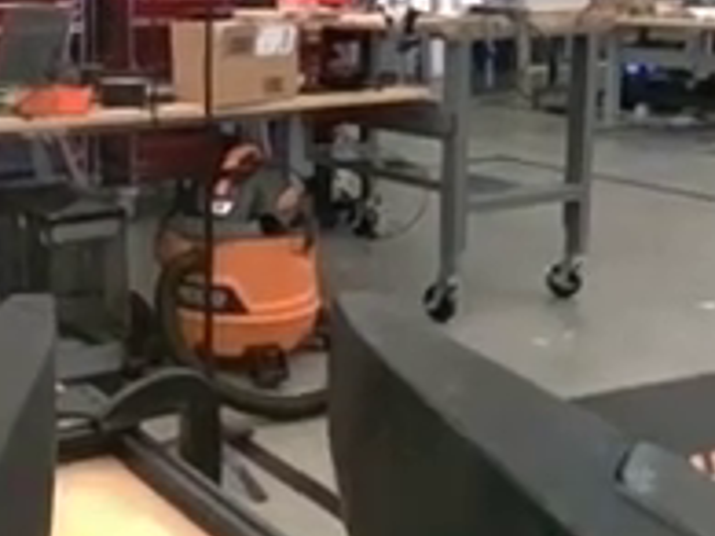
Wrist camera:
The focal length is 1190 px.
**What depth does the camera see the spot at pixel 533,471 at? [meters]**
About 0.077 m from the camera.

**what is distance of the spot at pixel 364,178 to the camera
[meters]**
Estimated at 4.679 m.

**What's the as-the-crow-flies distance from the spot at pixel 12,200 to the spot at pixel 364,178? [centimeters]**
It's about 180.8 cm.

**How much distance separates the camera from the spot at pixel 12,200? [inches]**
123.9 in.

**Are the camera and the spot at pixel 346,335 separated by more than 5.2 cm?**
yes

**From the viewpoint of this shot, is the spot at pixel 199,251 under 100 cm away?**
no

